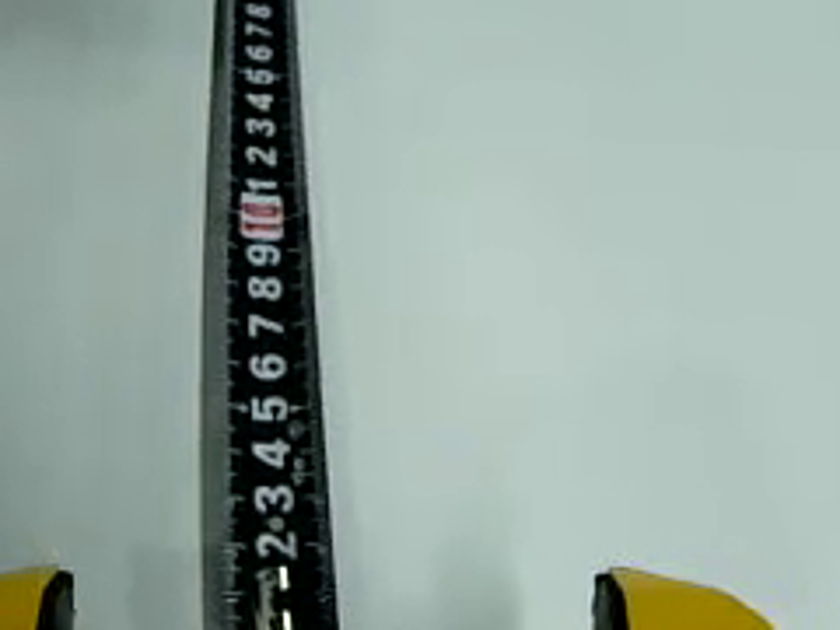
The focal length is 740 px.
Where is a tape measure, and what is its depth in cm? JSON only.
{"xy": [274, 596], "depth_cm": 13.4}
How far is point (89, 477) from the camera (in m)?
0.159
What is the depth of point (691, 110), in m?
0.235
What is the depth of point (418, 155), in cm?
21.4
